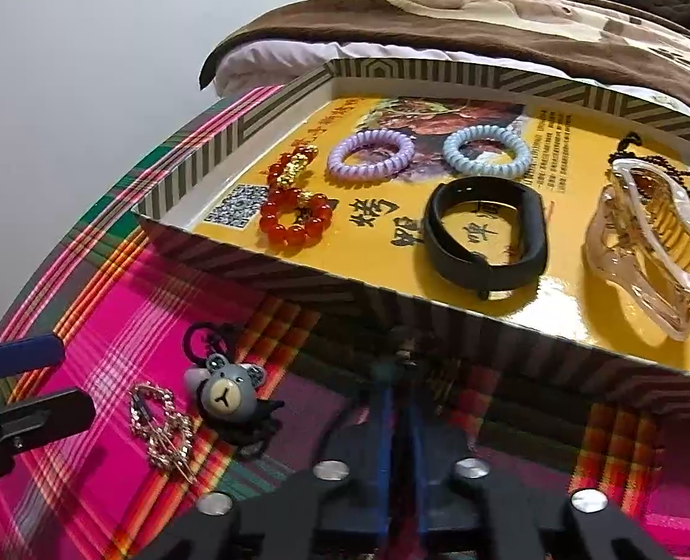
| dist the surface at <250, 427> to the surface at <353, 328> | 57 mm |
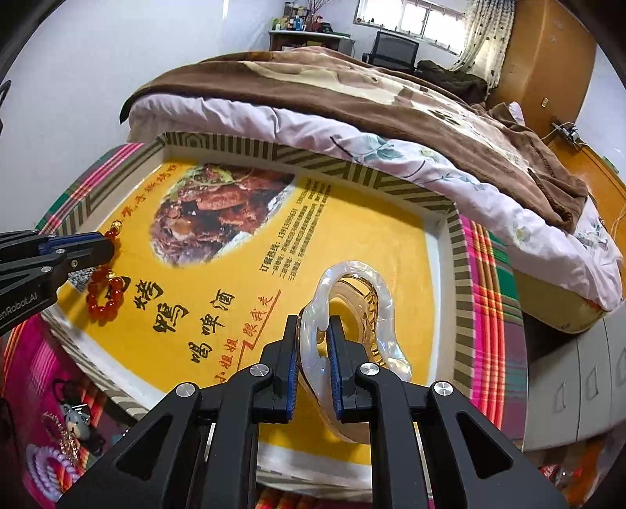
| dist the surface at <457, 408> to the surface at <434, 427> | 9 mm |
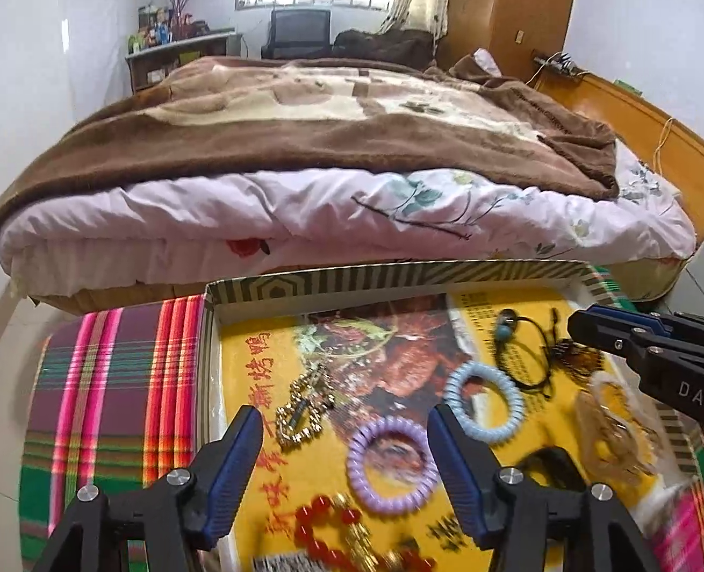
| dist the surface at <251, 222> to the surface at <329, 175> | 135 mm |
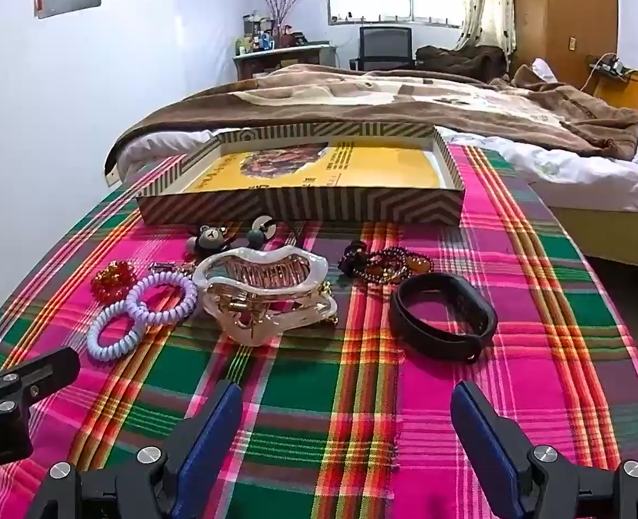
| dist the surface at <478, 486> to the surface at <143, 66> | 2139 mm |
